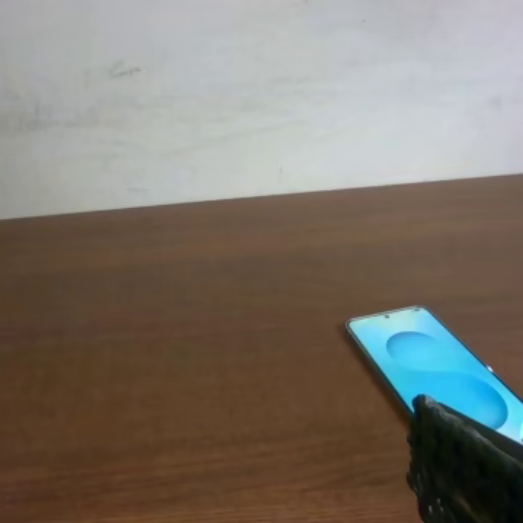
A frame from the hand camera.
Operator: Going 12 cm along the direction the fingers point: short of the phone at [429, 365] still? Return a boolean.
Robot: True
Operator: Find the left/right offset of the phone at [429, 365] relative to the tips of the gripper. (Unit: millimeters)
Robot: 167 mm right.
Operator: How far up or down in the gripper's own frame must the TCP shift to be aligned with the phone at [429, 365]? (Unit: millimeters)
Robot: 138 mm down.
